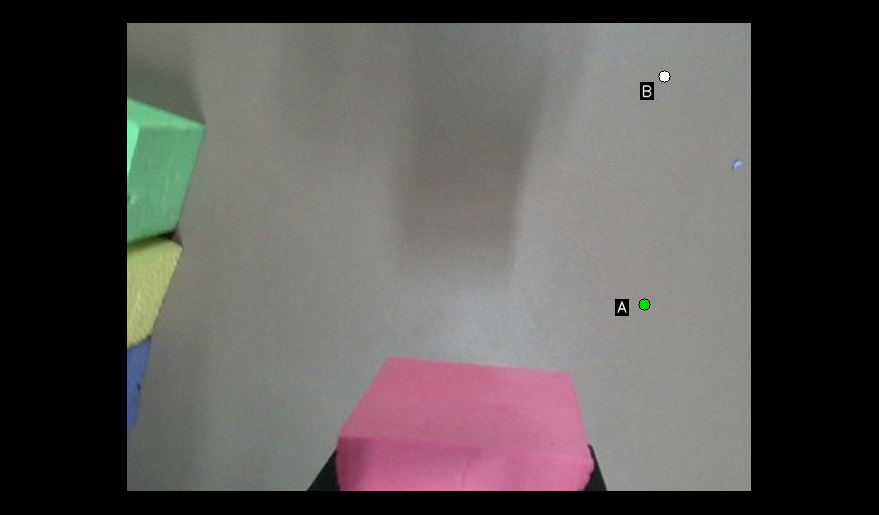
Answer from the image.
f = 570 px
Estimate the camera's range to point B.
Point B sits about 29.3 cm away.
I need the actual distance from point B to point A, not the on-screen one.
approx 12.8 cm
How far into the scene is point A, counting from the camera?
Close to 32.0 cm.
